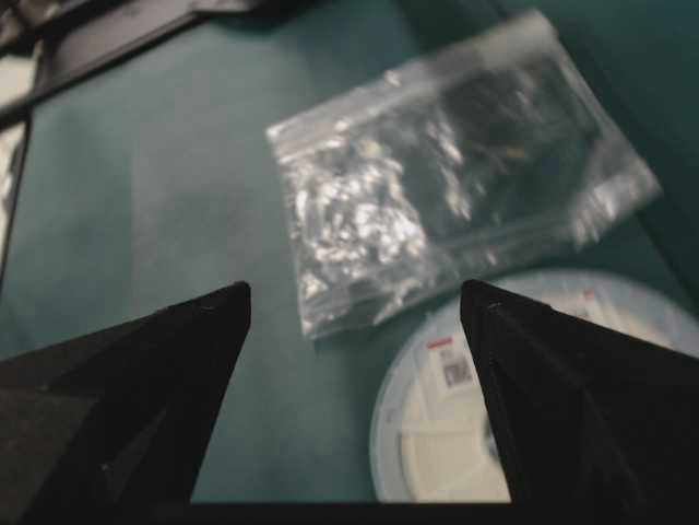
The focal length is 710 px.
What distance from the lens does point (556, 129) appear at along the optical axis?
44.4 cm

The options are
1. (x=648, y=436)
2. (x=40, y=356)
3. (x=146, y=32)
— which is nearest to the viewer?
(x=648, y=436)

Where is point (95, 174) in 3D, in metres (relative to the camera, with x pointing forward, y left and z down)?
(0.614, 0.216, -0.085)

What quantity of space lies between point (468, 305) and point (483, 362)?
0.01 metres

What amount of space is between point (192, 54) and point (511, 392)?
618mm

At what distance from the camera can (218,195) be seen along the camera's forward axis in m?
0.54

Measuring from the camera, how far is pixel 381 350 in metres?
0.41

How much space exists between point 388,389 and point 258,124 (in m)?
0.28

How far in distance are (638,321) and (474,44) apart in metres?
0.23

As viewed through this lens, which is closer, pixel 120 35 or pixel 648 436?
pixel 648 436

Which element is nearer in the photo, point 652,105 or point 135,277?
point 652,105

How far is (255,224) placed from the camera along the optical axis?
0.51 m

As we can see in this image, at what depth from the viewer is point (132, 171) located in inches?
23.50

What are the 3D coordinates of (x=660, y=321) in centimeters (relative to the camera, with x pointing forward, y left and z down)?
(35.4, -15.7, 2.4)

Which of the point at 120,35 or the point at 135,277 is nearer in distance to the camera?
the point at 135,277

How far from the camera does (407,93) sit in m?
0.52

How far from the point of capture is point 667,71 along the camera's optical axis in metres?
0.45

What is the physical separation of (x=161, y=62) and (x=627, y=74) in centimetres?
42.9

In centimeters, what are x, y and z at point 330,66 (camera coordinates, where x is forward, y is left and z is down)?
(58.1, 1.2, -16.9)

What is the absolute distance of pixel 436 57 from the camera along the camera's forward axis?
51.4cm

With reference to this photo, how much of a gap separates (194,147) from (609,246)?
34.2 centimetres

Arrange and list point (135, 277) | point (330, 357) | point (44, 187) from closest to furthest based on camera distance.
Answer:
point (330, 357) < point (135, 277) < point (44, 187)

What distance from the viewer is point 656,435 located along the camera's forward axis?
0.07 metres
